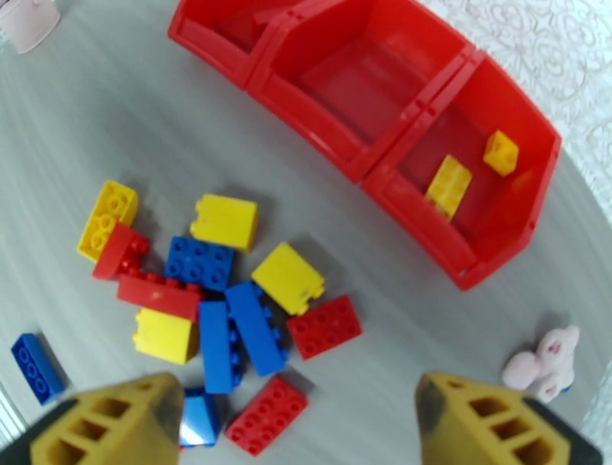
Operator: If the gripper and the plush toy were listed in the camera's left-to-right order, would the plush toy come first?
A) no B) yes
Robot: A
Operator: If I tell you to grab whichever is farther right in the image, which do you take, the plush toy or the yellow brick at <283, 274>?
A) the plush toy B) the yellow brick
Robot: A
